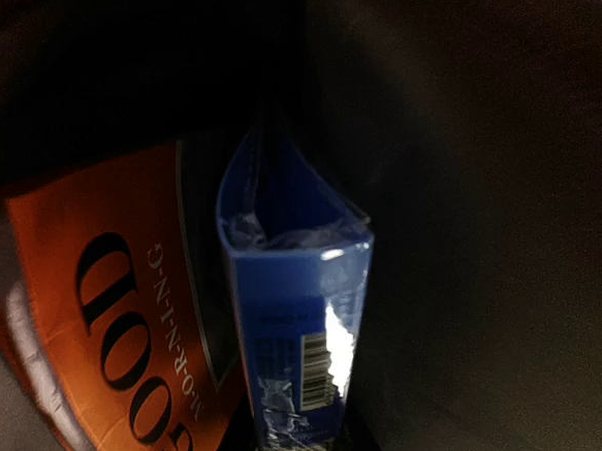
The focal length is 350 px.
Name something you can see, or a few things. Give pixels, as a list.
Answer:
- orange book (95, 325)

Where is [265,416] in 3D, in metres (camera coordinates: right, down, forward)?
(-0.007, 0.038, 0.062)

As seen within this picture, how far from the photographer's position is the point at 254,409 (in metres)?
0.06

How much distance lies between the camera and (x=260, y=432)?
0.215ft

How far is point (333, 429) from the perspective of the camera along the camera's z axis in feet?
0.22

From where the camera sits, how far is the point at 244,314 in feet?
0.17

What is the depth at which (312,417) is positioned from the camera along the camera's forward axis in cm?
6.3

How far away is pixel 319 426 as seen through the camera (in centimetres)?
6.5

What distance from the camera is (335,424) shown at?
0.213 ft

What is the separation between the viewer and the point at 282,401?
6.0 centimetres

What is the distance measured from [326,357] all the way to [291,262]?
0.02 metres

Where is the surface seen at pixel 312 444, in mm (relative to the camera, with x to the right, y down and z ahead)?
(2, 49, 68)
